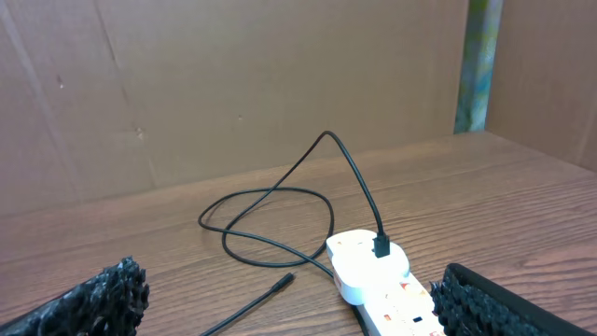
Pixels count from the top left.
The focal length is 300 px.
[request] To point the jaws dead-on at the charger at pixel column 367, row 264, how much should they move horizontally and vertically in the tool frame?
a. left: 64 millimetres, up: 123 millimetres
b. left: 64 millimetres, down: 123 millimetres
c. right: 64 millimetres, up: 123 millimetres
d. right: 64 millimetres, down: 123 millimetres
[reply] d
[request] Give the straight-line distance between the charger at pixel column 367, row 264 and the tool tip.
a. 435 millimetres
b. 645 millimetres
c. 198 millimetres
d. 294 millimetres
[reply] c
